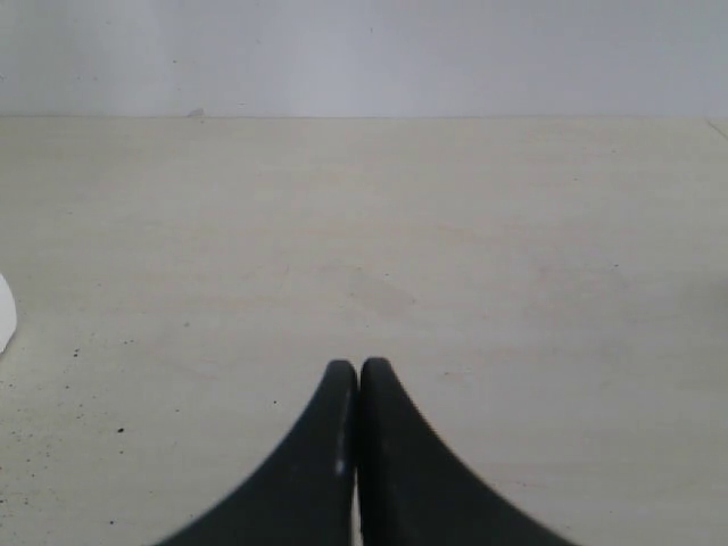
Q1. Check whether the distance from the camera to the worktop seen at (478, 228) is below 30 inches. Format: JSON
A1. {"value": true}

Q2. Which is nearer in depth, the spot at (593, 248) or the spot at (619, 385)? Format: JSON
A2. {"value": "spot at (619, 385)"}

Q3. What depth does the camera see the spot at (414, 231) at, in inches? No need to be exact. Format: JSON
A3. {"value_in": 19}

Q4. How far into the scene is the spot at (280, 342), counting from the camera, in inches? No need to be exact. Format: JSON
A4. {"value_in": 15}

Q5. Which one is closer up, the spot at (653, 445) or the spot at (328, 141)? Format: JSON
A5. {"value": "spot at (653, 445)"}

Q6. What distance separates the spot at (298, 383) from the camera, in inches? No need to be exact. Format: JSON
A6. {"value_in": 13}

